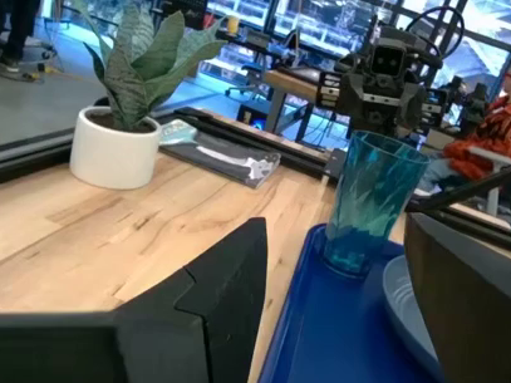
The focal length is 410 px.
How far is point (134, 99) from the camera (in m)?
0.482
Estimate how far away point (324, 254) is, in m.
0.491
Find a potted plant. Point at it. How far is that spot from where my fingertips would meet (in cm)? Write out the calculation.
Where the fingertips would meet: at (335, 233), depth ~ 11.0 cm
Potted plant: at (141, 68), depth ~ 46.7 cm
Ahead = object depth - fingertip depth = 46.7 - 11.0 = 35.7 cm
Right of the fingertips ~ -19.0 cm
Down from the fingertips ~ -12.8 cm
Total distance = sqrt(ahead**2 + right**2 + down**2) = sqrt(35.7**2 + (-19.0)**2 + (-12.8)**2) = 42.4 cm
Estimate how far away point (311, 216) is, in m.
0.609
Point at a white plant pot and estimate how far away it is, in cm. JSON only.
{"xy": [113, 156], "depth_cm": 48.1}
